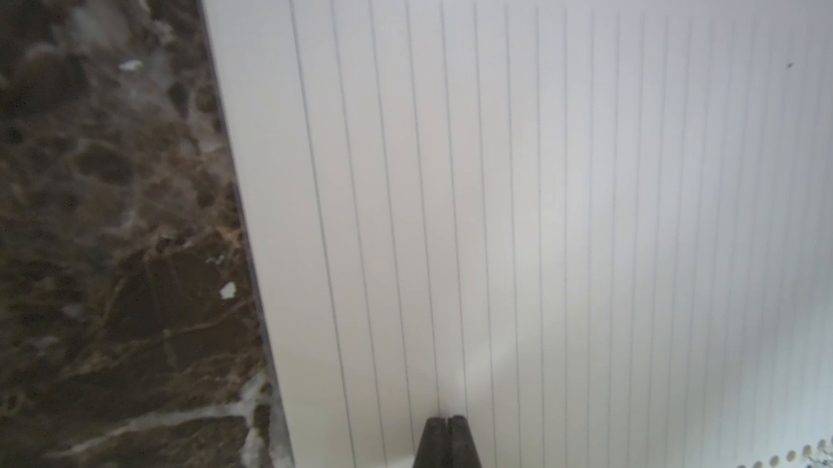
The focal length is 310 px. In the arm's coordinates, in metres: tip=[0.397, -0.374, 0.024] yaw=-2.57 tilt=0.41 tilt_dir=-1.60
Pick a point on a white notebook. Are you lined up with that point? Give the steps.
White notebook: pixel (567, 180)
Where the gripper would land: (440, 422)
Error right in the picture ≈ 0.037 m
Error up in the picture ≈ 0.071 m
Picture right, in the arm's axes = (cos(yaw), sin(yaw)) = (cos(-2.57), sin(-2.57)) = (-0.841, -0.541)
Picture up, in the arm's axes = (-sin(yaw), cos(yaw)) = (0.541, -0.841)
Move = error right × picture right + error up × picture up = 0.037 × (-0.841, -0.541) + 0.071 × (0.541, -0.841) = (0.007, -0.080) m
New position = tip + move = (0.397, -0.374) + (0.007, -0.080) = (0.404, -0.454) m
Distance to move = √(0.007² + (-0.080)²) = 0.080 m
Lined up (within 0.02 m)? 0.080 ≥ 0.02, so no
